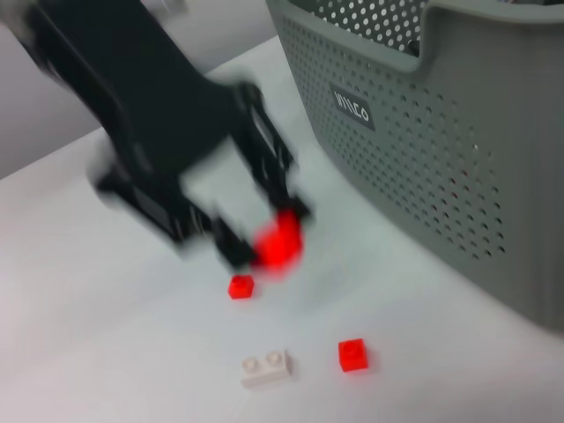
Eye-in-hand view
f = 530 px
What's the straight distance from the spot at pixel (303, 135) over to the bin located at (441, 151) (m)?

0.283

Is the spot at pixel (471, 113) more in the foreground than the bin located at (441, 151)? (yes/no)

yes

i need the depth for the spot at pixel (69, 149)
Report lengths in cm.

71.6

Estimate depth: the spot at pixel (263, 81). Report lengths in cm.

67.4

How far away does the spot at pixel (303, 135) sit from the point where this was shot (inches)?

21.5

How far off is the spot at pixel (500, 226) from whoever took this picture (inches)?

10.5

